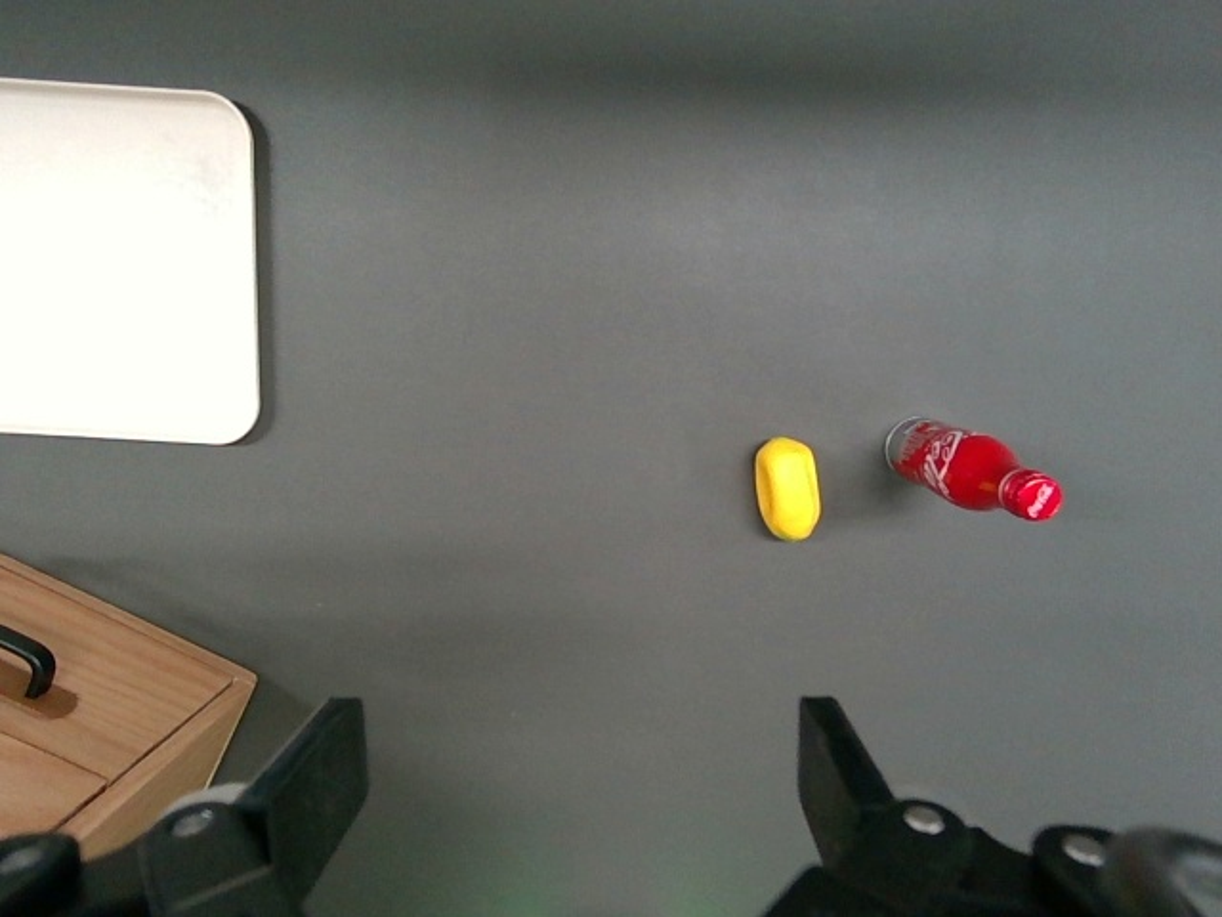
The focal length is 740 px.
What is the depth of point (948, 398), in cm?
58.9
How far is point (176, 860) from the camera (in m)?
0.089
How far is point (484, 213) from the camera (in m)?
0.562
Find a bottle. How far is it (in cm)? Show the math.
Location: (965, 467)
Endpoints: (957, 505), (990, 438)
Span in the image = √((990 − 957)² + (505 − 438)²) = 75 px
Physical span ≈ 4.8 cm
Depth = focal length × physical span ÷ span in the image = 740 × 4.8 ÷ 75 = 47.4 cm
